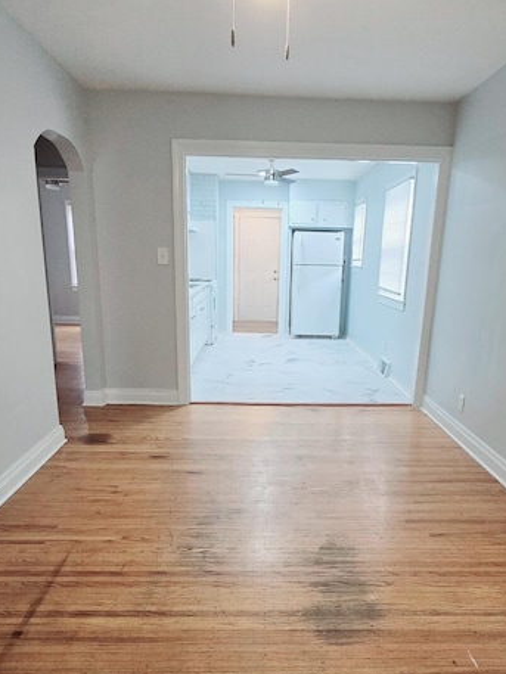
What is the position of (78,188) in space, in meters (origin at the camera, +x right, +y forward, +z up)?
(-1.35, 4.15, 1.10)

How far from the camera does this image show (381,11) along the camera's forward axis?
2670 mm

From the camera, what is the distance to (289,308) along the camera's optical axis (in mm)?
8206

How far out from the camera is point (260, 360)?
20.9ft

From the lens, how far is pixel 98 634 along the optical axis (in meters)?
1.57

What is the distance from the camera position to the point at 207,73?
367 cm

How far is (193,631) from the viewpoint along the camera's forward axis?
1.58 meters

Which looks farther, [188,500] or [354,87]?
[354,87]

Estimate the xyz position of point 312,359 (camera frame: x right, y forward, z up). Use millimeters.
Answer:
(805, 6540, -367)

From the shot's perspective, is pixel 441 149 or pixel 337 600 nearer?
pixel 337 600

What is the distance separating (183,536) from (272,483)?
0.73 meters

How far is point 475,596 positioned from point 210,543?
1.16 meters

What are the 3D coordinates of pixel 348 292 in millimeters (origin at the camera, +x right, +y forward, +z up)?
(1599, 8188, 627)

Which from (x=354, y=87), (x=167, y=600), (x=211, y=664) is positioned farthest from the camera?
(x=354, y=87)

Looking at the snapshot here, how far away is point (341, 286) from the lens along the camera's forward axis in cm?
823

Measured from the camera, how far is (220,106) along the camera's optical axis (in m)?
4.12

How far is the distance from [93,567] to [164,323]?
2539mm

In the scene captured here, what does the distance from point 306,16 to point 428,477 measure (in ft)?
8.57

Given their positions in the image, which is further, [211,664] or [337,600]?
[337,600]

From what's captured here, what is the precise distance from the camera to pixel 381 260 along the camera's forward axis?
20.3 feet

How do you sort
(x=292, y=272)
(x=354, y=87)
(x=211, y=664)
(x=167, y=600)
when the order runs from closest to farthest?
1. (x=211, y=664)
2. (x=167, y=600)
3. (x=354, y=87)
4. (x=292, y=272)

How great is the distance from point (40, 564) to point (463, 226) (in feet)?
11.6

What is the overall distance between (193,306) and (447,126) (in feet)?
10.1
